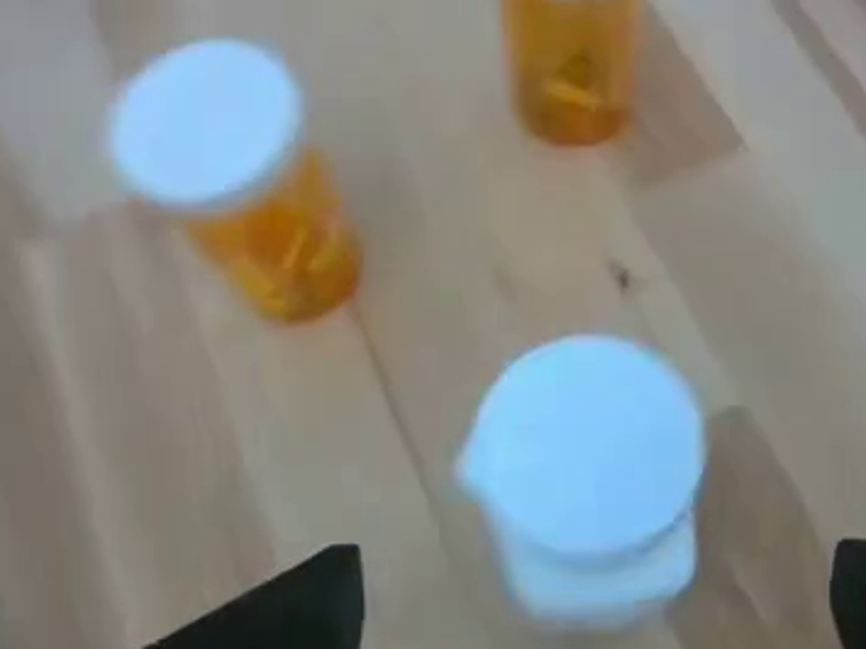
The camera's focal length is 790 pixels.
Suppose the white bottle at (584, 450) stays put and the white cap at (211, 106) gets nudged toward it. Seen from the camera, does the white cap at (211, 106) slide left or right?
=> Right
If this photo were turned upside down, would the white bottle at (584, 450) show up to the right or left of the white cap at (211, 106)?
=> Left
